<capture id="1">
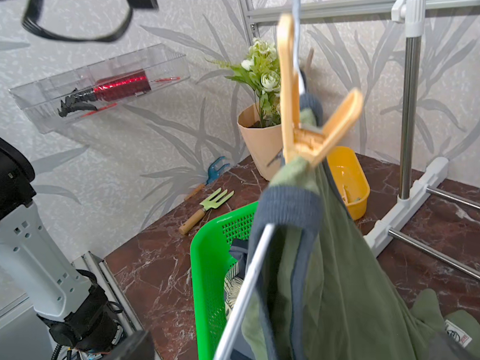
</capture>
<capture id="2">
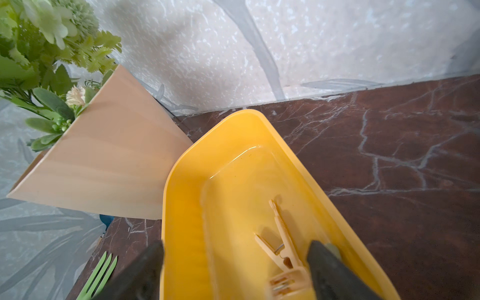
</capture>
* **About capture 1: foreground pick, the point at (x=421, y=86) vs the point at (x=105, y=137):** The point at (x=421, y=86).
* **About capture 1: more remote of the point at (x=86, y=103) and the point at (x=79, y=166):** The point at (x=79, y=166).
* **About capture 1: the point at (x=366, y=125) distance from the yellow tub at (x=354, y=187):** 20 centimetres.
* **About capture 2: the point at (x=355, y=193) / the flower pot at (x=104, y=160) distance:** 26 centimetres.
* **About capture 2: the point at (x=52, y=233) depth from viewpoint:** 39 centimetres.
